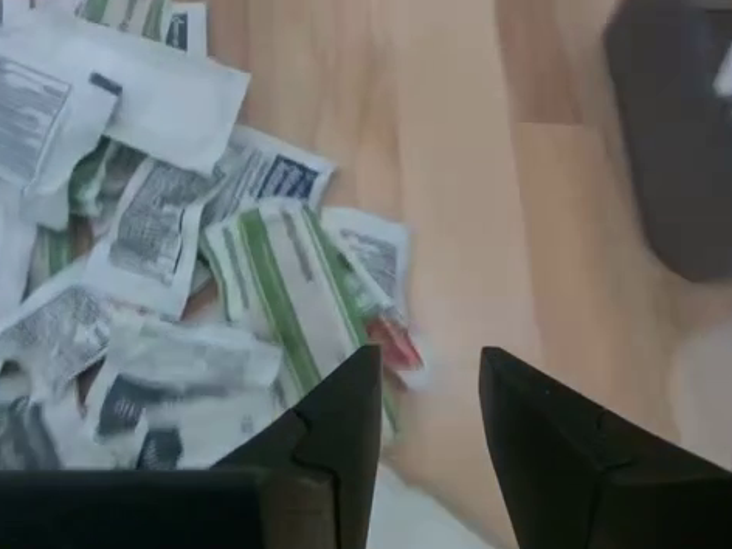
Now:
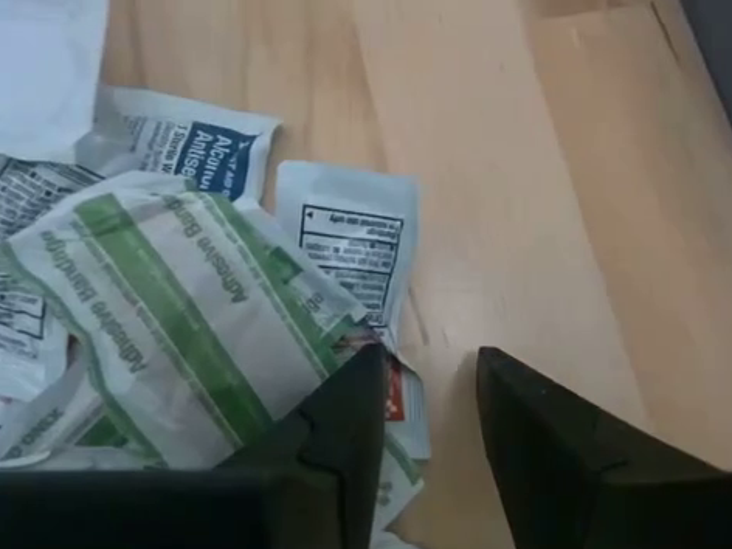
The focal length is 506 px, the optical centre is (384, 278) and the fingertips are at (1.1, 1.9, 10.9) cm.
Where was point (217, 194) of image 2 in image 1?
[311, 215]
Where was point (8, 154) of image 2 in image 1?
[166, 160]
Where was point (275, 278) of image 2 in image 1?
[335, 272]
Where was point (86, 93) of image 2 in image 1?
[226, 130]
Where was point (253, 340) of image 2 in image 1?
[314, 308]
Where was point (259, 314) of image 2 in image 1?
[320, 291]
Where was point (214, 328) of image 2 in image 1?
[291, 296]
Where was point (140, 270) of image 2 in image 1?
[260, 255]
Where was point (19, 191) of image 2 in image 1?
[161, 180]
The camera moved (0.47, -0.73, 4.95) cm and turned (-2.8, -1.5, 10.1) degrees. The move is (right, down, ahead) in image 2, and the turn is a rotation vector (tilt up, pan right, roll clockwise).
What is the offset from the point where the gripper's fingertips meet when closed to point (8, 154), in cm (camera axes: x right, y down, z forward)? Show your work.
Same point in image 1: (166, 160)
Lens distortion: small
Corrected for the turn = (166, 160) rotated by (2.8, 1.5, -10.1) degrees = (160, 174)
Disparity in x = 160 - 8 = 152 px
Pixels from centre = 160 - 384 = -224 px
Depth = (focal length * move right - pixels from centre * move ahead) / disparity = (506 * 0.47 - (-224) * 4.95) / 152 = (237.82 - (-1108.8)) / 152 = 1346.62 / 152 = 8.9 cm
Right of the camera = (x - centre x) * depth / focal length = (8 - 384) * 8.9 / 506 = -6.6 cm
Down from the camera = (y - centre y) * depth / focal length = (154 - 278) * 8.9 / 506 = -2.2 cm
Offset = (right, down, depth) - fingertips = (-6.6, -2.2, 8.9) - (1.1, 1.9, 10.9) = (-7.7, -4.1, -2.0) cm
If I closed now, would that point be between the fingertips? no
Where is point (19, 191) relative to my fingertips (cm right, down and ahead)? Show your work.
Same point in image 1: (161, 180)
Lens distortion: small
Corrected for the turn = (161, 180) rotated by (2.8, 1.5, -10.1) degrees = (159, 195)
Disparity in x = 159 - 19 = 140 px
Pixels from centre = 159 - 384 = -225 px
Depth = (focal length * move right - pixels from centre * move ahead) / disparity = (506 * 0.47 - (-225) * 4.95) / 140 = (237.82 - (-1113.75)) / 140 = 1351.57 / 140 = 9.7 cm
Right of the camera = (x - centre x) * depth / focal length = (19 - 384) * 9.7 / 506 = -7.0 cm
Down from the camera = (y - centre y) * depth / focal length = (191 - 278) * 9.7 / 506 = -1.7 cm
Offset = (right, down, depth) - fingertips = (-7.0, -1.7, 9.7) - (1.1, 1.9, 10.9) = (-8.1, -3.6, -1.2) cm
If I closed now, would that point be between the fingertips? no
